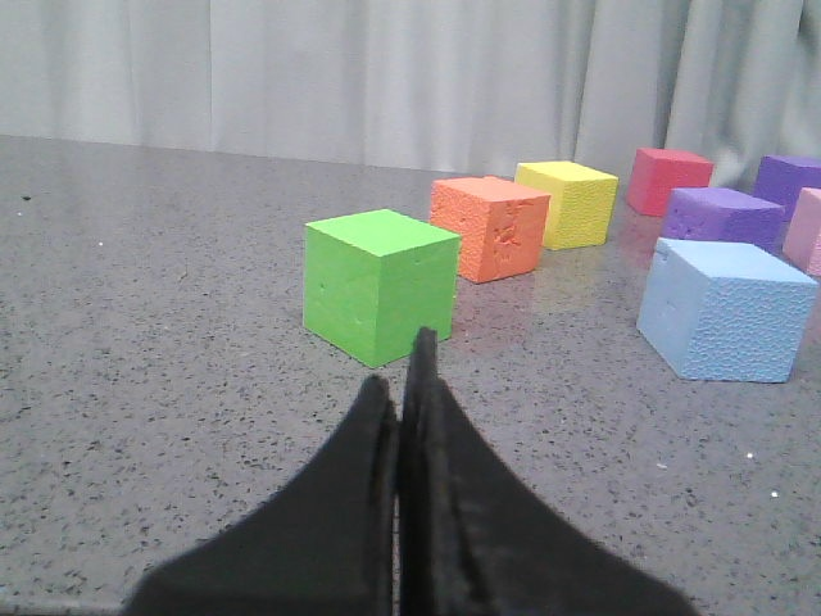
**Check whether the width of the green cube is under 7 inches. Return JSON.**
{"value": true}

